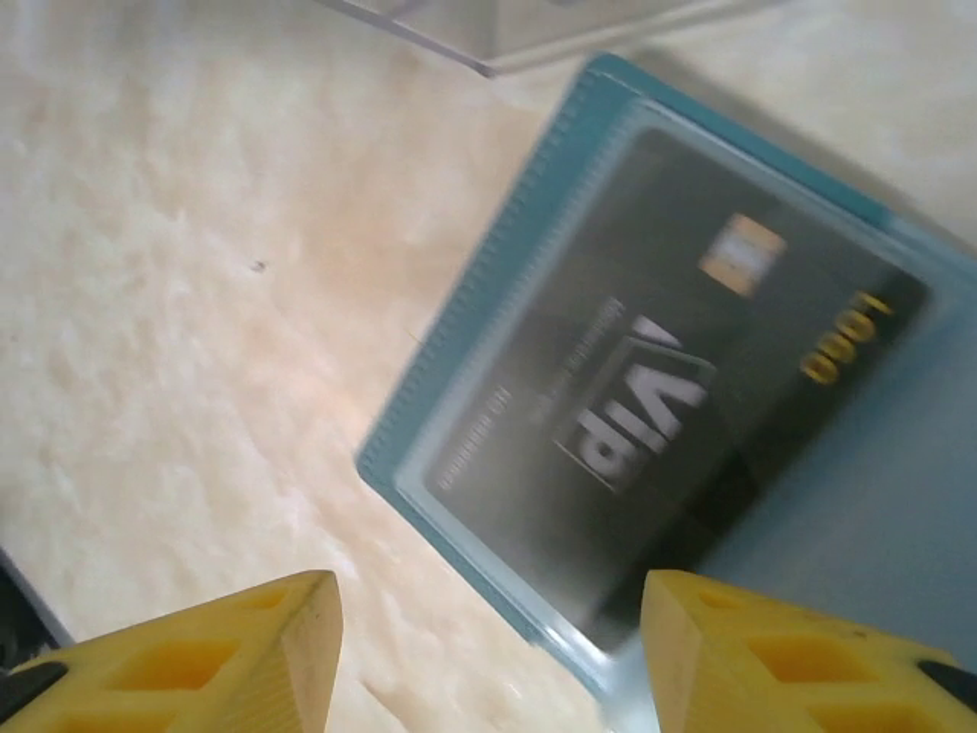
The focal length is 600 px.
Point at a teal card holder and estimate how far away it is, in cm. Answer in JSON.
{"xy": [460, 384], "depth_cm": 12.7}
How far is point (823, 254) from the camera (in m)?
0.093
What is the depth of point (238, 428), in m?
0.186
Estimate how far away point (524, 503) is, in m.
0.121
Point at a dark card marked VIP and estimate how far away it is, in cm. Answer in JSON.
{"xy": [672, 397], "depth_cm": 10.6}
